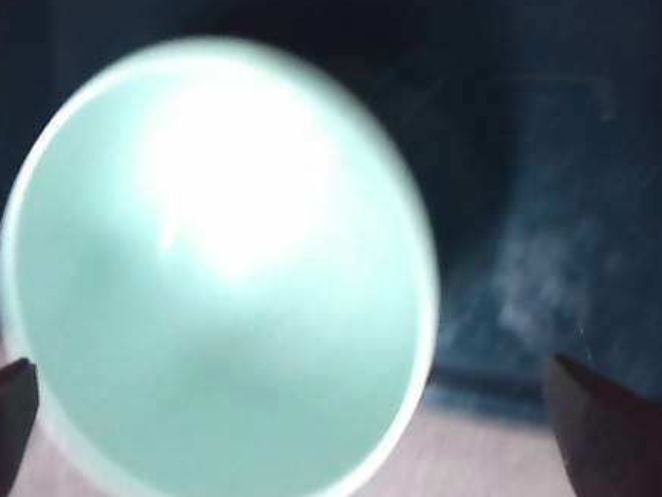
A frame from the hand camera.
Report the depth value at the tray located at [586, 154]. Measure in m. Number only. 0.196
Depth to the bowl located at [219, 292], please. Measure in m. Number only. 0.236
Does the spot at [181, 55] lie farther from the camera than the spot at [412, 148]? Reply YES or NO. NO
As seen in the photo, which lies farther from the camera: the spot at [37, 43] or the spot at [652, 36]? spot at [37, 43]
distance the tray located at [586, 154] and the bowl located at [219, 292]
Measure in m. Number only. 0.123
From the camera, how far is the spot at [647, 60]? Measure in m. Number only. 0.187
what depth is the spot at [192, 137] at
Measure in m. Number only. 0.208
How far is the spot at [157, 480] from me, looking through this camera? Measure in m. Number only. 0.198
